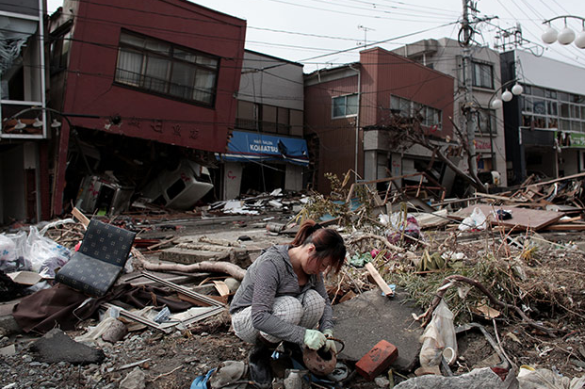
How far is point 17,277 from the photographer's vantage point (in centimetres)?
523

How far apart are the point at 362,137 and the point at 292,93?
4.49m

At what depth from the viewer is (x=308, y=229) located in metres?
2.99

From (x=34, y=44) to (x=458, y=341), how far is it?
13782mm

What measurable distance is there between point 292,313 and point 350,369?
0.83 meters

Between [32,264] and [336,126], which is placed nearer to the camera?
[32,264]

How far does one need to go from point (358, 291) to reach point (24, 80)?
488 inches

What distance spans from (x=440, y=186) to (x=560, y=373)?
12.0 m

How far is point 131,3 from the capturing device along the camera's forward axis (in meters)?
13.7

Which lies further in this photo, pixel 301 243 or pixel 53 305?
pixel 53 305

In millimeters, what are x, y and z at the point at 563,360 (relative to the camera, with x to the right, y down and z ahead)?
(2072, 1264, 3338)

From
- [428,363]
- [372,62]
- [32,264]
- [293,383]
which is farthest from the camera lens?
[372,62]

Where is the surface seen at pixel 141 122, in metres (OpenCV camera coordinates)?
(-4.98, -2.38, 14.34)

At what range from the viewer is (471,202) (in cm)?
1558

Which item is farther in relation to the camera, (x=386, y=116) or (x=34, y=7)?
(x=386, y=116)

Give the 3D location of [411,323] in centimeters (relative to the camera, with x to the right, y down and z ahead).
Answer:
(105, 114, 386)

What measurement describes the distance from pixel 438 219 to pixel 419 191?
305cm

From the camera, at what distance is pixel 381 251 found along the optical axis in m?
5.79

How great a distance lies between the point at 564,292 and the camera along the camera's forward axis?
4.01 metres

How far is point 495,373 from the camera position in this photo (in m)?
2.67

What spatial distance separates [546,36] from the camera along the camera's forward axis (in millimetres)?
10348

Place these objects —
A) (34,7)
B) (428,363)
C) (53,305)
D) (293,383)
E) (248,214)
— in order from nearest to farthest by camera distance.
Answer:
(293,383)
(428,363)
(53,305)
(34,7)
(248,214)

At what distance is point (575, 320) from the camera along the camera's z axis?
386 centimetres
